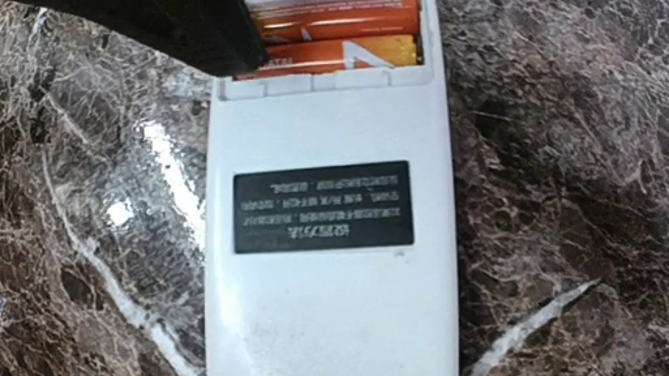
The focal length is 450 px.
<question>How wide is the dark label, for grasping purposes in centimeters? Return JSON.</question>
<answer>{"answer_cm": 1.6}</answer>
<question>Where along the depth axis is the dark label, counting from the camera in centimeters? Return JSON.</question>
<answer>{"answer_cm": 8.9}</answer>
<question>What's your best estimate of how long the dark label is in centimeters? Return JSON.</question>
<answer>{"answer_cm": 3.6}</answer>
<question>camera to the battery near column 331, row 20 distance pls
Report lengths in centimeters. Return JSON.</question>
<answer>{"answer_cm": 9.8}</answer>
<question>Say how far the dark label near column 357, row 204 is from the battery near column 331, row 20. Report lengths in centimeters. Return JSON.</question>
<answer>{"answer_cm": 4.5}</answer>
